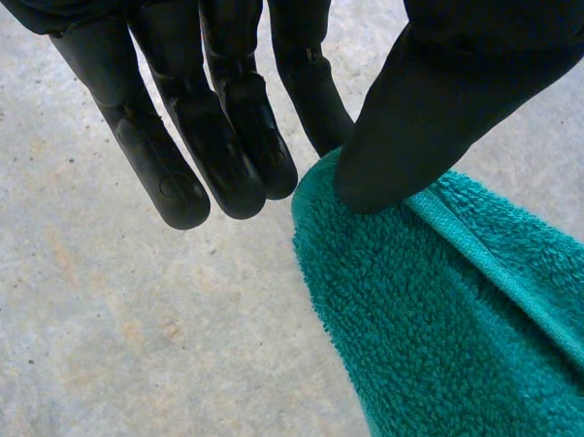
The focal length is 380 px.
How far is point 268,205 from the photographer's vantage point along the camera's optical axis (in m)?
0.686

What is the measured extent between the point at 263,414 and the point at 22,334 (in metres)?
0.384

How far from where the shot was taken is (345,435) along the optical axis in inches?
23.84

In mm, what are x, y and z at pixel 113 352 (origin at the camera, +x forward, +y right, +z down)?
(574, -273, 206)

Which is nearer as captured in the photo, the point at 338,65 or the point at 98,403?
the point at 98,403

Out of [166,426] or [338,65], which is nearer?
[166,426]

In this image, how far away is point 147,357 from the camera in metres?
0.582

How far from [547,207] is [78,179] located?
0.912 metres

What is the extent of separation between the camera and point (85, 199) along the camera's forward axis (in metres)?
0.628

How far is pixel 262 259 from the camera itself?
25.91 inches

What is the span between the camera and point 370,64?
0.814 m

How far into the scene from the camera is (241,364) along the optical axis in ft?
1.985

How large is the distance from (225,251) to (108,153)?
0.878ft

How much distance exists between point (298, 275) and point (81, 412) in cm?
38.9

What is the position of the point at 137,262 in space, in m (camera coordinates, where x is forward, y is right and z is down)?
(0.617, -0.253, 0.072)

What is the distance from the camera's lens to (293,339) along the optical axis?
0.631 metres

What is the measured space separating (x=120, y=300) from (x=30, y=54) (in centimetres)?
48.0

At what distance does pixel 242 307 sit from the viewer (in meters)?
0.629

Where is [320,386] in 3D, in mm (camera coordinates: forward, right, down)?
(619, 47, 275)

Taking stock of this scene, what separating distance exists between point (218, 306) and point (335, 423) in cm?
26.6
